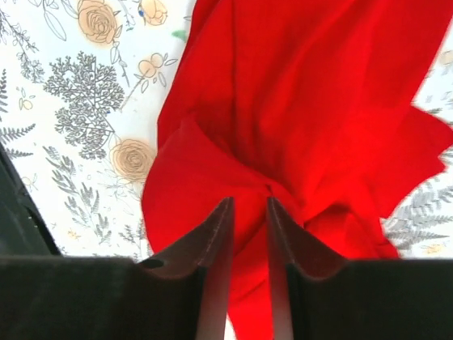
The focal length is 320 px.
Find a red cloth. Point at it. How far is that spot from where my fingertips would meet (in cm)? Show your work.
Where the fingertips would meet: at (249, 204), depth ≈ 14.9 cm
Red cloth: at (306, 60), depth ≈ 18.3 cm
Ahead = object depth - fingertip depth = 18.3 - 14.9 = 3.4 cm
Right of the fingertips ≈ 3.3 cm
Down from the fingertips ≈ -7.8 cm
Distance = √(ahead² + right² + down²) = √(3.4² + 3.3² + (-7.8)²) = 9.1 cm
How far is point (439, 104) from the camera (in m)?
0.23
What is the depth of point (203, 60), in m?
0.20
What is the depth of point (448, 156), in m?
0.25
